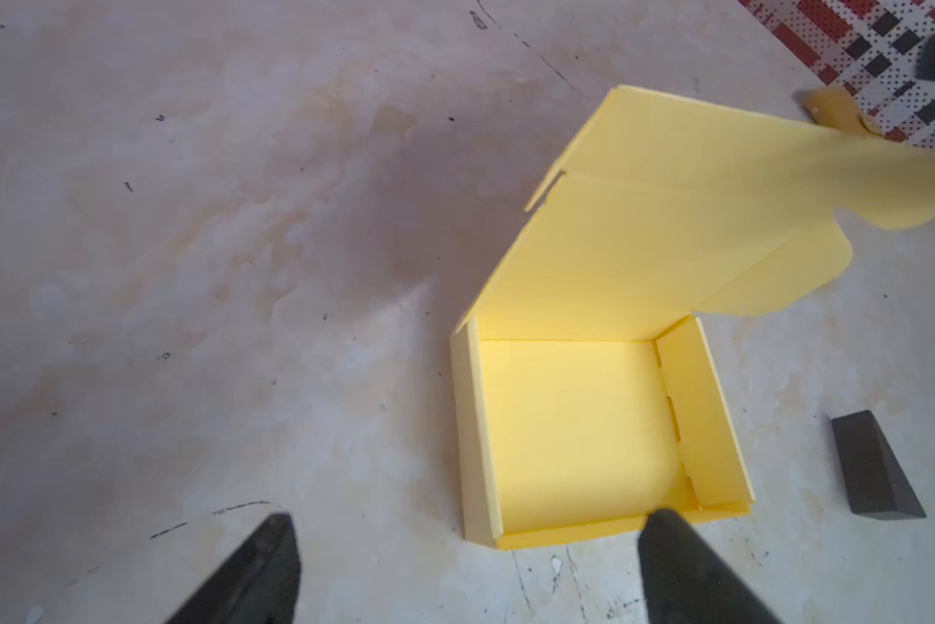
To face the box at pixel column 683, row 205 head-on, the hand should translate 8.7 cm to the right and 1.7 cm up.
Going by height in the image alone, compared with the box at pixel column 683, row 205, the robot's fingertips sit lower.
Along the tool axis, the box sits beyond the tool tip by 12.4 cm.
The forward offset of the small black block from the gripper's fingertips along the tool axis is 15.4 cm.
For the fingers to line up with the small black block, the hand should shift 26.5 cm to the right.
